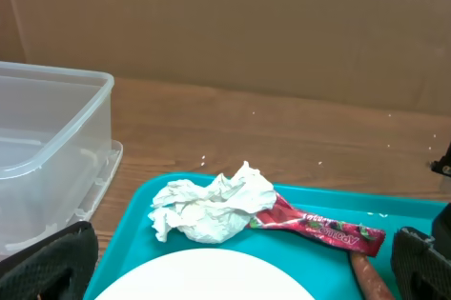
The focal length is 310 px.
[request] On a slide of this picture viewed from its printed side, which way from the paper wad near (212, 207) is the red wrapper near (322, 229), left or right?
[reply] right
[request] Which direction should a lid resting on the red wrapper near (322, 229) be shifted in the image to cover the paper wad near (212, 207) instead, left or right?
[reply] left
